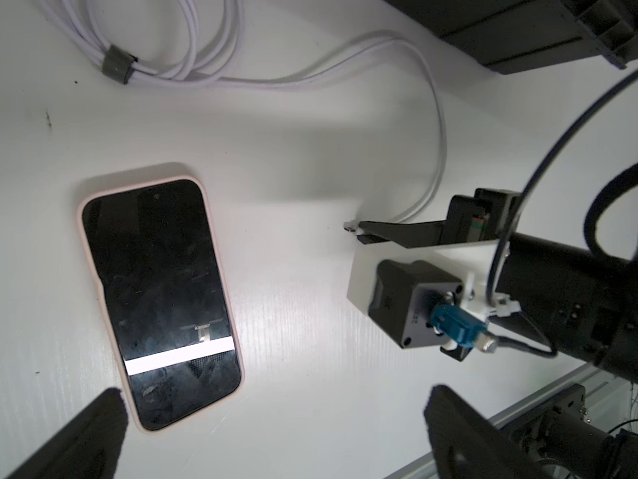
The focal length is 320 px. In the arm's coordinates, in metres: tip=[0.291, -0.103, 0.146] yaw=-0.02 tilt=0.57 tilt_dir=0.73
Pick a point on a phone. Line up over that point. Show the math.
Phone: at (161, 300)
Spot straight below the gripper: (195, 287)
Gap right in the image ≈ -0.021 m
Gap up in the image ≈ -0.005 m
Image right, in the arm's axes = (cos(yaw), sin(yaw)) = (cos(-0.02), sin(-0.02)) = (1.000, -0.020)
Image up, in the arm's axes = (-sin(yaw), cos(yaw)) = (0.020, 1.000)
Move = gap right · image right + gap up · image up = -0.021 · (1.000, -0.020) + (-0.005) · (0.020, 1.000) = (-0.021, -0.005) m
Target = tip + move = (0.291, -0.103) + (-0.021, -0.005) = (0.270, -0.108) m
Length of the move = √((-0.021)² + (-0.005)²) = 0.022 m
Lined up already (within 0.02 m)? 0.022 ≥ 0.02, so no
